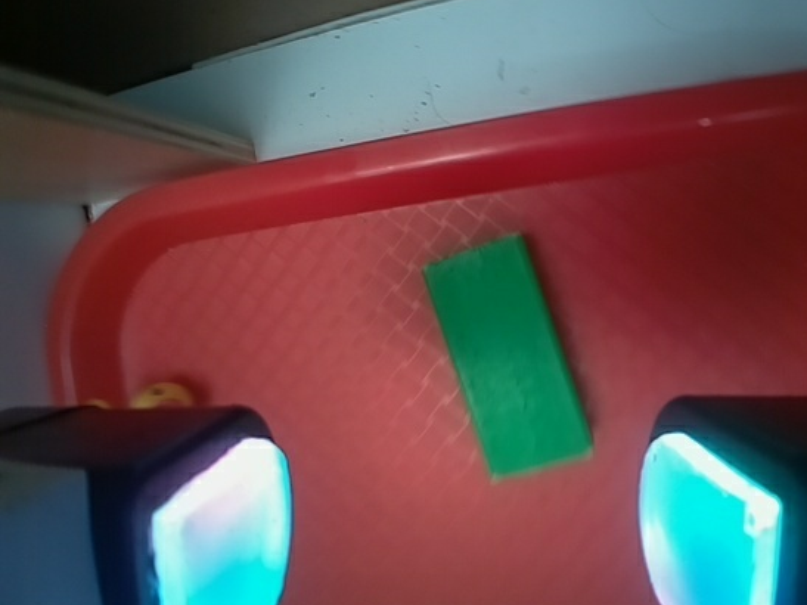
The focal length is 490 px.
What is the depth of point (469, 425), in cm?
15.3
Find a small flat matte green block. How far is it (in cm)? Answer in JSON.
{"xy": [509, 356], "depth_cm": 13.8}
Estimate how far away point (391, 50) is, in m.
0.155
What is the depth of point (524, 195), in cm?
14.5
